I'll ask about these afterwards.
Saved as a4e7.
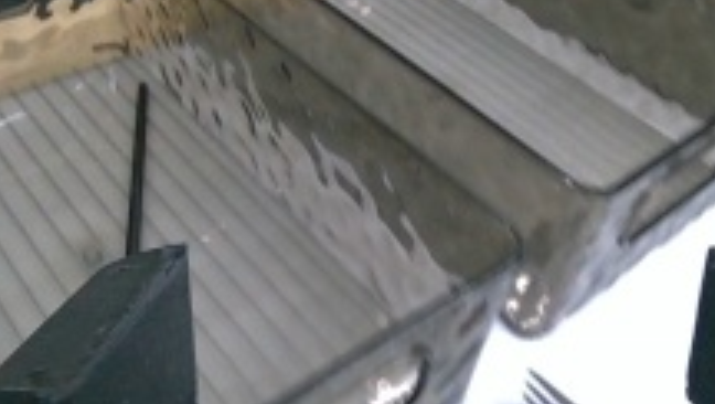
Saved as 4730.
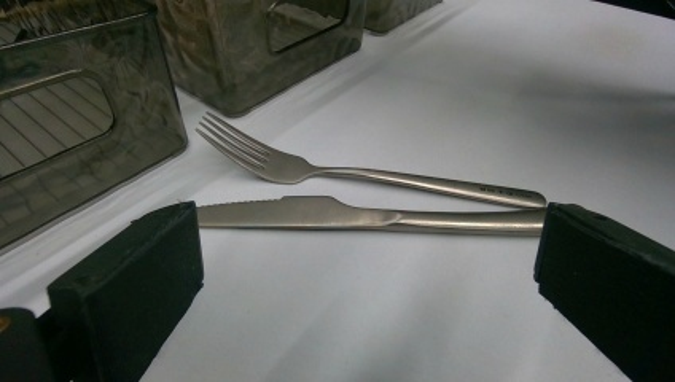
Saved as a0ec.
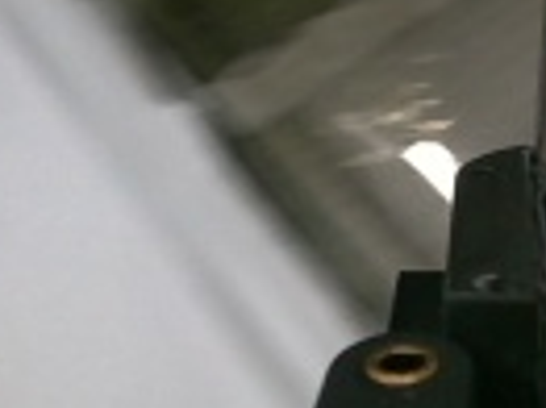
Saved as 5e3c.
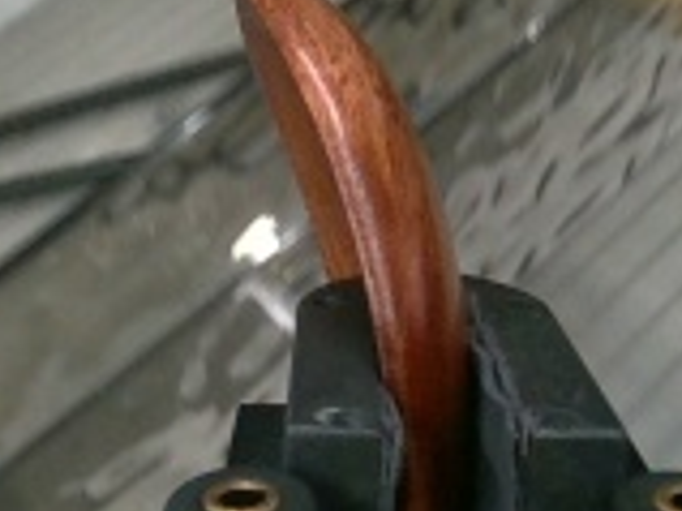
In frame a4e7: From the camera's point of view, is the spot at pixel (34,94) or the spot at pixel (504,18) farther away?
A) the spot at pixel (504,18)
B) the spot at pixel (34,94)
A
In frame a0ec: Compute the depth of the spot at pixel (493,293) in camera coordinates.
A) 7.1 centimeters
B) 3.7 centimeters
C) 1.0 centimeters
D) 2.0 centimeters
A
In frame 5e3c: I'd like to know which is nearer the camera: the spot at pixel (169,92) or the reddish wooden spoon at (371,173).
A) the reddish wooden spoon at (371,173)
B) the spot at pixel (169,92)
A
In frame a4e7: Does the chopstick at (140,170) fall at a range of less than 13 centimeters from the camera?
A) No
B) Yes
A
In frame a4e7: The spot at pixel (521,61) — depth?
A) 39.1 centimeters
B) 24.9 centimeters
A
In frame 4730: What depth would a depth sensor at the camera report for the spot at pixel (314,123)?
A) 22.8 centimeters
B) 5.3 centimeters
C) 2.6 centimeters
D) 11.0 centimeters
A
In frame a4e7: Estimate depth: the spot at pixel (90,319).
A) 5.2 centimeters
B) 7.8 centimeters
B
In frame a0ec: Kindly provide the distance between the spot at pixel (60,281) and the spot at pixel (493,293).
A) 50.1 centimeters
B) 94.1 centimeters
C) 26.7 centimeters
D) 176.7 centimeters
C
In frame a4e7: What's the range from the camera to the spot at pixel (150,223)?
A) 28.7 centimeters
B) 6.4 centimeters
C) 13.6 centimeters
A
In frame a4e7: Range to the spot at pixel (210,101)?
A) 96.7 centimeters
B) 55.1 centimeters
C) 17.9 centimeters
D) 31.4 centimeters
D
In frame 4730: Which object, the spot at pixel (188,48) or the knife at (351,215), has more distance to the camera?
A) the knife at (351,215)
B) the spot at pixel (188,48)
B
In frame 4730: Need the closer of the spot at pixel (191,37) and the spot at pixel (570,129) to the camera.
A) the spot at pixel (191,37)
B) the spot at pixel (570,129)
A
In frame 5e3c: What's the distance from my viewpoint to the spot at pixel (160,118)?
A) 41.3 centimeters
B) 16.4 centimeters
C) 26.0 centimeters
C
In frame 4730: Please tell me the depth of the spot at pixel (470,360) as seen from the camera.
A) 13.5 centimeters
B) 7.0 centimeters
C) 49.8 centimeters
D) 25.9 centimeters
A
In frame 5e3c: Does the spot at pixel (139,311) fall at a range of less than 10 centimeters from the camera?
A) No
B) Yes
A
